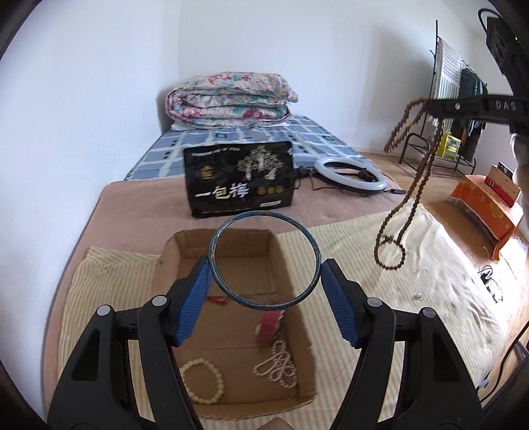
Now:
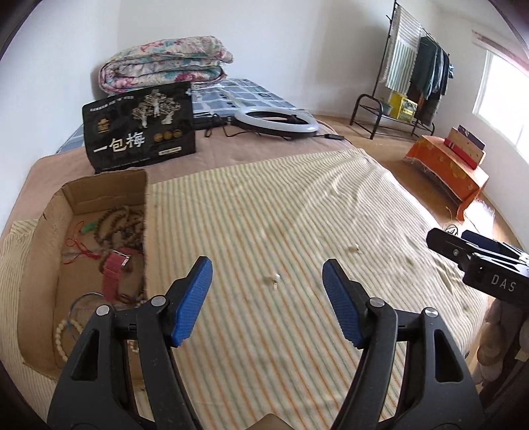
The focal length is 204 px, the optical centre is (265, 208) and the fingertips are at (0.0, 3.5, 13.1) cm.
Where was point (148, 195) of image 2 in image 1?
[277, 253]
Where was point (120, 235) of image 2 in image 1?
[243, 283]
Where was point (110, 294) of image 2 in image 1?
[266, 340]
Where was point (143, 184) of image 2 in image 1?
[266, 242]
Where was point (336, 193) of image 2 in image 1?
[405, 251]
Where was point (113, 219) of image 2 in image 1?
[233, 269]
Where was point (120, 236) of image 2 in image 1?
[244, 285]
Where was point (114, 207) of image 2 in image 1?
[225, 255]
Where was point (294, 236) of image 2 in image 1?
[380, 287]
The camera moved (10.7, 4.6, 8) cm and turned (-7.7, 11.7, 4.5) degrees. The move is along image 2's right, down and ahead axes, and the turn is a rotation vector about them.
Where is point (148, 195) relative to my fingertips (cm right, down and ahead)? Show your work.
Same point in image 1: (277, 253)
Lens distortion: too large to triangulate
Estimated depth ≈ 20.7 cm
Right of the camera ≈ -13.3 cm
Down from the camera ≈ -1.5 cm
From the fingertips = (right, down, depth) - fingertips = (-13.3, -1.5, 20.7) - (0.0, 3.5, 13.1) = (-13.3, -5.0, 7.6) cm
Between the fingers? no
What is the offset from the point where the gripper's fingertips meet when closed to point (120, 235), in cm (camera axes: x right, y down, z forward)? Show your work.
Same point in image 1: (243, 283)
Lens distortion: too large to triangulate
Estimated depth ≈ 21.9 cm
Right of the camera ≈ -19.2 cm
Down from the camera ≈ 3.5 cm
From the fingertips = (right, down, depth) - fingertips = (-19.2, 3.5, 21.9) - (0.0, 3.5, 13.1) = (-19.2, 0.0, 8.8) cm
Between the fingers? no
